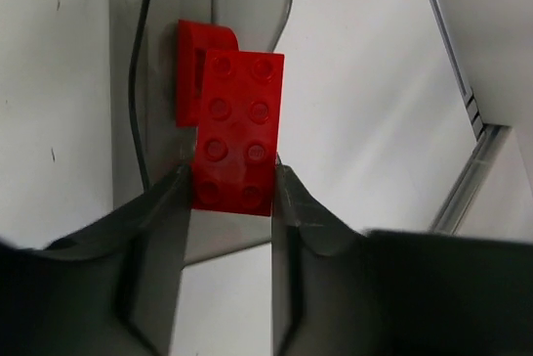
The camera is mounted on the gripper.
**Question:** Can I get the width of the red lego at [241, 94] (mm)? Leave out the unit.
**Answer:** 31

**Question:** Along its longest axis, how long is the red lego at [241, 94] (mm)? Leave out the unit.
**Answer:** 62

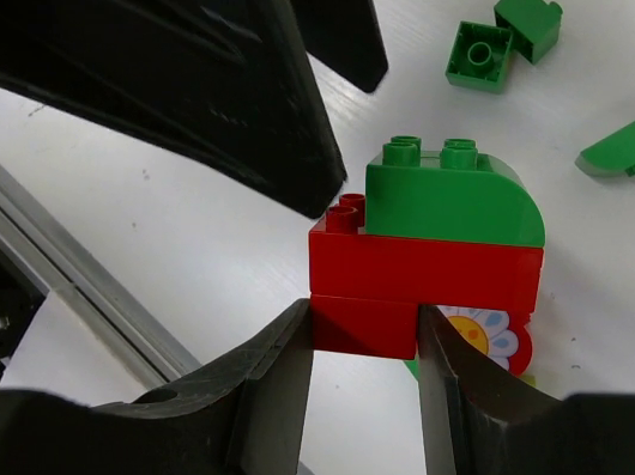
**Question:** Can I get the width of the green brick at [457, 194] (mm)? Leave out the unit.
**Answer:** 28

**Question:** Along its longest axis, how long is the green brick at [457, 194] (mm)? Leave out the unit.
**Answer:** 42

